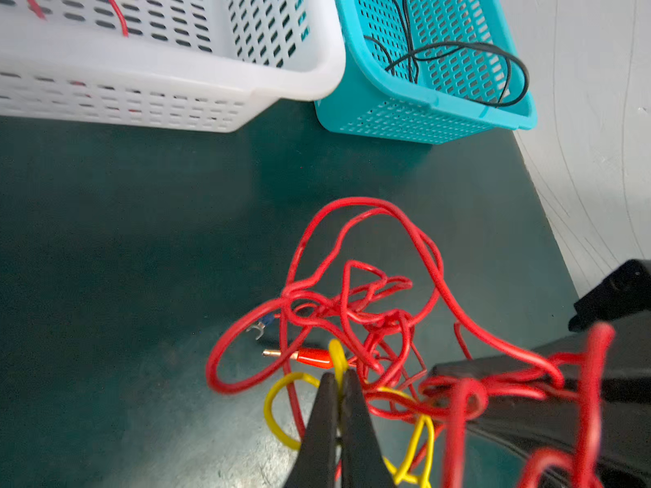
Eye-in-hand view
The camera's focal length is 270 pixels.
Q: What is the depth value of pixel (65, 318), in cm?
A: Around 15.4cm.
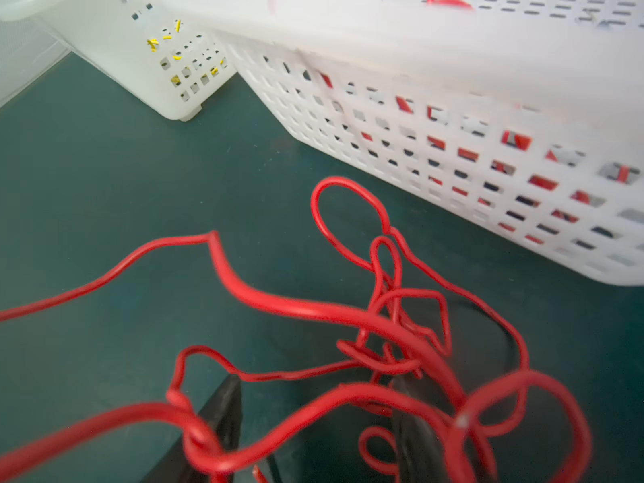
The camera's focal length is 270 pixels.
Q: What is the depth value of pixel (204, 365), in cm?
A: Around 14.0cm.
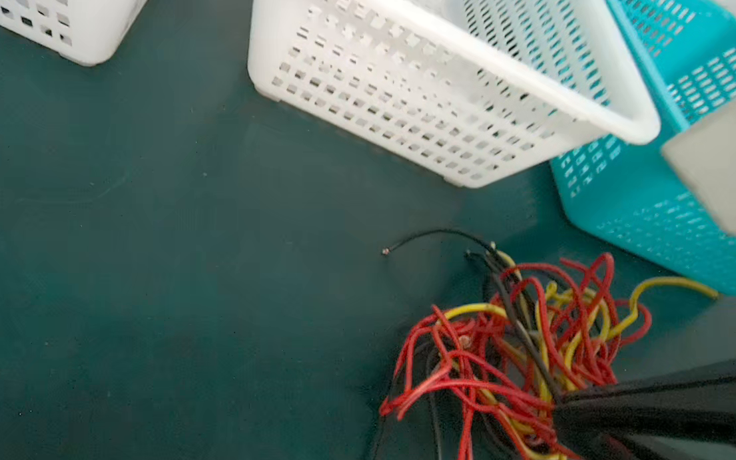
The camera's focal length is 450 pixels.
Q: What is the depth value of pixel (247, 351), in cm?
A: Around 20.4cm.
